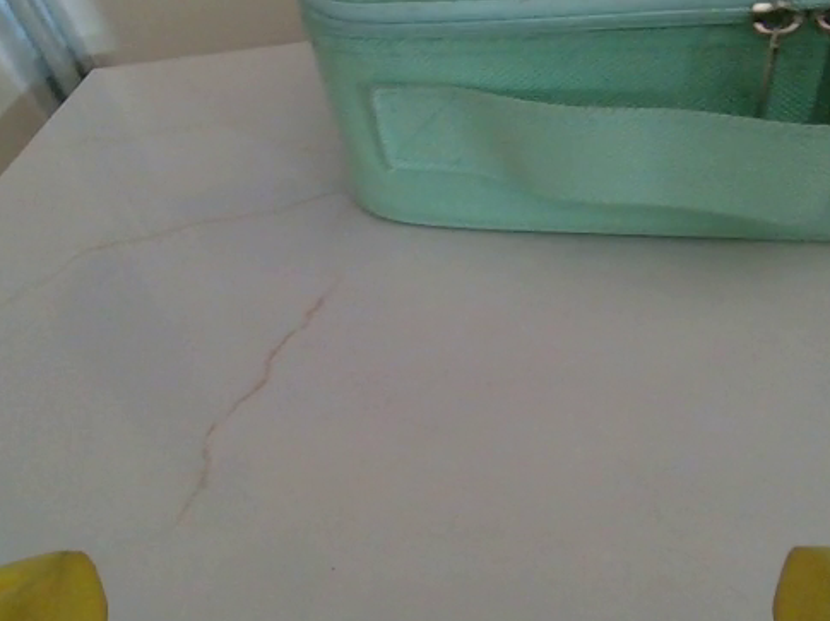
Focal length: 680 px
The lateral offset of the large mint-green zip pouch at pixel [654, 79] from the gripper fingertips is 6.2 cm to the right.
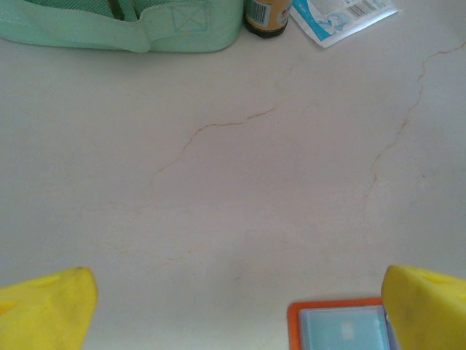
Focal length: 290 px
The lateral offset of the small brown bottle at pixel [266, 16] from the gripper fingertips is 2.6 cm to the right.
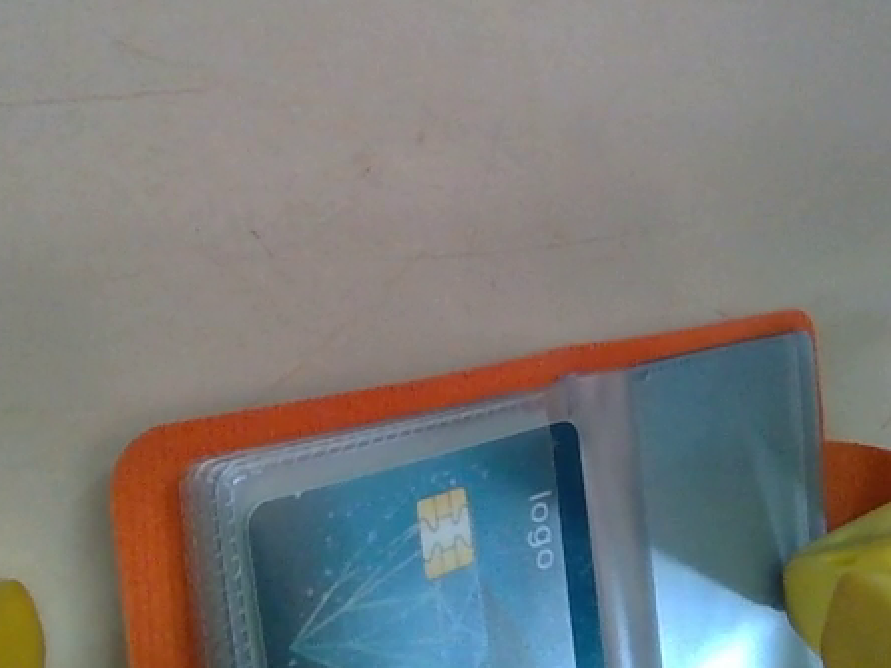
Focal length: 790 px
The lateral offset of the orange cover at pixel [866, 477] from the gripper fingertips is 9.3 cm to the right.
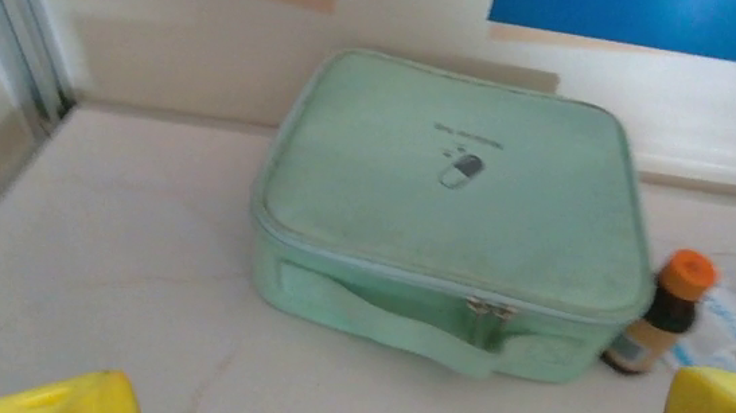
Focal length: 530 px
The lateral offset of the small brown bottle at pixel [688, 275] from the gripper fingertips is 17.5 cm to the right.
